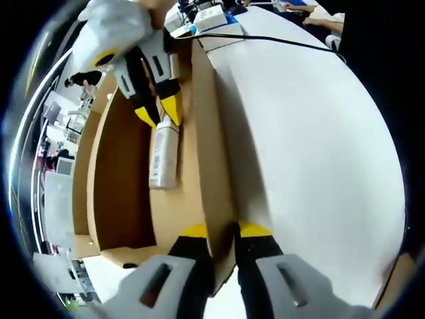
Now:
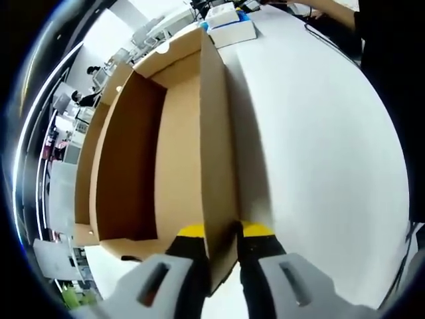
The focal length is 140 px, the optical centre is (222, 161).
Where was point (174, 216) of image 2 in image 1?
[170, 222]
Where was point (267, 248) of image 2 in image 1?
on the gripper
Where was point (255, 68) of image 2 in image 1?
[245, 70]
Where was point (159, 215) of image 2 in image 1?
[155, 222]
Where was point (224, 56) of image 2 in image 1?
[213, 60]
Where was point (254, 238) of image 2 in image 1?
[252, 238]
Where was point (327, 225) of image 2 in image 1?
[324, 221]
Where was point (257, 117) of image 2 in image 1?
[248, 118]
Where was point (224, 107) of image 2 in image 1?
[214, 110]
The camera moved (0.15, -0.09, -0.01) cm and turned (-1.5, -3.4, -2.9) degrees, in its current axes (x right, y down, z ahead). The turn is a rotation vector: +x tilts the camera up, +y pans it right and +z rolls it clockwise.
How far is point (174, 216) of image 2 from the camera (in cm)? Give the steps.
In image 1: (170, 222)
Lens distortion: too large to triangulate
Estimated depth: about 17.3 cm
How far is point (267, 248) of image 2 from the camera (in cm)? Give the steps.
In image 1: it moves with the camera, so can't triangulate
Estimated depth: about 6.8 cm
